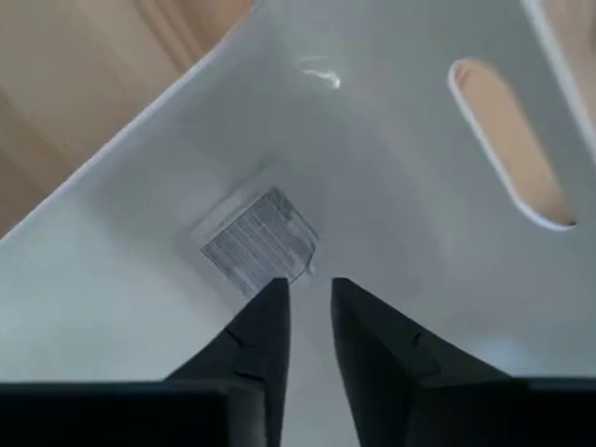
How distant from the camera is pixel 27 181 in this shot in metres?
0.137

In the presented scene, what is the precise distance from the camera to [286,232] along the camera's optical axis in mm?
160

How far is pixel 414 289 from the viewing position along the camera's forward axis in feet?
0.601

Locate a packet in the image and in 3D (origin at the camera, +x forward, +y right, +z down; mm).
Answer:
(260, 239), at (158, -15, 6)

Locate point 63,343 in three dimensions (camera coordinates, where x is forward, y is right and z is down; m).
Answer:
(0.151, -0.092, 0.047)

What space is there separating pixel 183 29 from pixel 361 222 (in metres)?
0.099

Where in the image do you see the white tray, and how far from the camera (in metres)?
(394, 248), 0.177 metres

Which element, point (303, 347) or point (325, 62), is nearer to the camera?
point (325, 62)

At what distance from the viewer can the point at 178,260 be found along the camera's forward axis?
153 mm

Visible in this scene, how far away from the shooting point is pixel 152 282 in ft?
0.503

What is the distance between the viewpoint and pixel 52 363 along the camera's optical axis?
15.2cm

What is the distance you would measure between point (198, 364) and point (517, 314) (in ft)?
0.610

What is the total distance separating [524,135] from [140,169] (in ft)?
0.539

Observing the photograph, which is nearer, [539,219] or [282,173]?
[282,173]

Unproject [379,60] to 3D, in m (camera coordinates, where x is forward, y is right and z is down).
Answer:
(0.155, 0.031, -0.062)

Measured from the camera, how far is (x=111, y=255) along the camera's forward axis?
0.147 m

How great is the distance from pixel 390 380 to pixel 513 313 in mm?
162

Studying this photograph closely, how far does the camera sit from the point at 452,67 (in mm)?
164

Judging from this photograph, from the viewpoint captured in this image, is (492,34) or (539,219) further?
(539,219)
